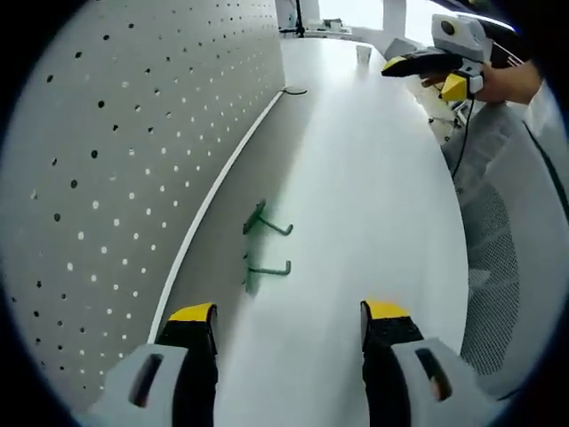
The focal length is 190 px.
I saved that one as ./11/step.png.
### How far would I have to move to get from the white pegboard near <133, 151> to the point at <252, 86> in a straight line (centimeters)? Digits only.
23.2

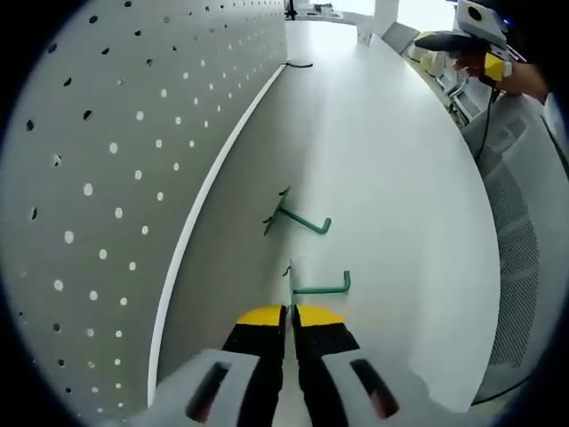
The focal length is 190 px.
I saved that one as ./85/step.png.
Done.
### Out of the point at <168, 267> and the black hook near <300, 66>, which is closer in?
point at <168, 267>

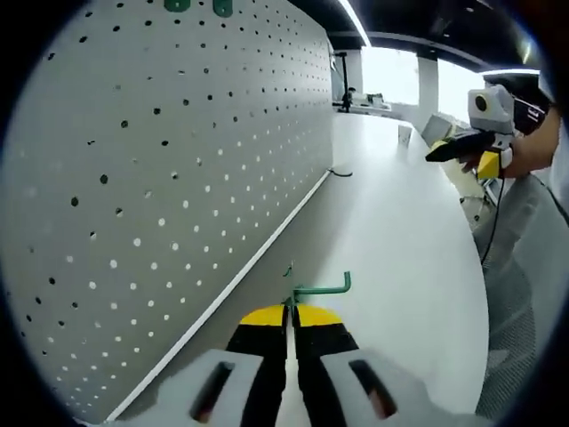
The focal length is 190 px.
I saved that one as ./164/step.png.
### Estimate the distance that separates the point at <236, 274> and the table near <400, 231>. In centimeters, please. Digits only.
25.7

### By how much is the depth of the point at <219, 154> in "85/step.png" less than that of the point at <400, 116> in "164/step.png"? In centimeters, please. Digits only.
378.3

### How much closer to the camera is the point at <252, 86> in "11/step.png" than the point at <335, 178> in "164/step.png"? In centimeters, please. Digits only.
17.9

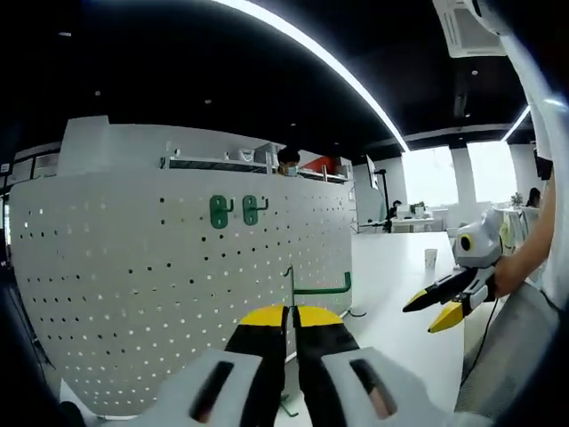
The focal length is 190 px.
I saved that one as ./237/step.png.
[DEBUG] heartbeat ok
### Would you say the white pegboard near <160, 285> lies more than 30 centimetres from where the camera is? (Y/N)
N.

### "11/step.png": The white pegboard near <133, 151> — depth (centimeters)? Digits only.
10.7

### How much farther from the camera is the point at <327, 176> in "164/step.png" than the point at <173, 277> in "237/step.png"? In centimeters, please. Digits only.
25.4

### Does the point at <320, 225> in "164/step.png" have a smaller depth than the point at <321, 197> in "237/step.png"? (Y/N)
Y.

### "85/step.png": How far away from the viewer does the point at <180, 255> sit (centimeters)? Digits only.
13.9

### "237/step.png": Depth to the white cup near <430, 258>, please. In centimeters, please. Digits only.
66.8

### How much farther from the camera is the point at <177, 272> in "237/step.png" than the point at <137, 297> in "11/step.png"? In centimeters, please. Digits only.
6.8

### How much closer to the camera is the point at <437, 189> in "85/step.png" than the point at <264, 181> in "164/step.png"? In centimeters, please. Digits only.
7.4

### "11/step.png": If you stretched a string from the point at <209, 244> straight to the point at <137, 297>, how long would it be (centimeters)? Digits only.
10.5

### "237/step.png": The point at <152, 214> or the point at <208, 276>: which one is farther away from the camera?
point at <208, 276>

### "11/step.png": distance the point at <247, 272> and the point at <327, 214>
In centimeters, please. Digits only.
10.6

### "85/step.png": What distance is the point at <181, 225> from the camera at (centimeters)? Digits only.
14.0

